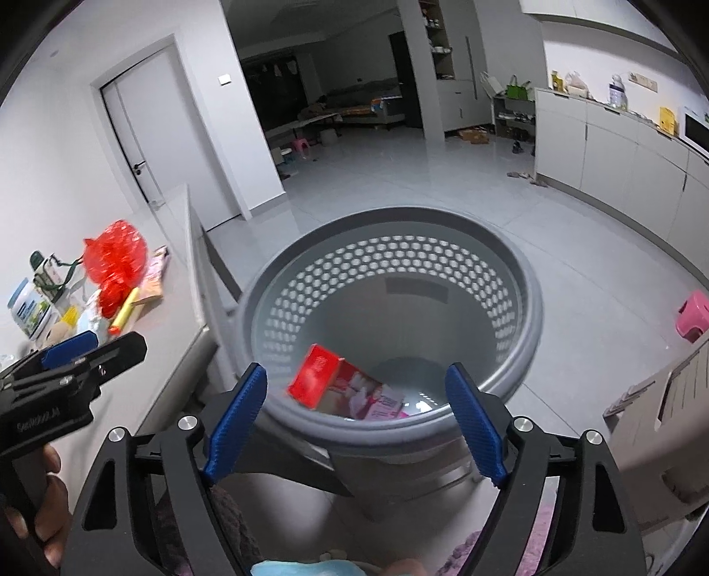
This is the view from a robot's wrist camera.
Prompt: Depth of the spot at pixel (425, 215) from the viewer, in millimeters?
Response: 292 mm

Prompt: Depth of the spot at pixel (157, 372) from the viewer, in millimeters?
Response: 175 mm

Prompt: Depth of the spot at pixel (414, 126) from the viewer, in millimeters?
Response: 3664 mm

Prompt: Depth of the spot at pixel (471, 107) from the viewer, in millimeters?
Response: 2742 mm

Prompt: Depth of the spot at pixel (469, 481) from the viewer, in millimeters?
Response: 617 mm

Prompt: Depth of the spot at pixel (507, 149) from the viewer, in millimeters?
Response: 2464 mm

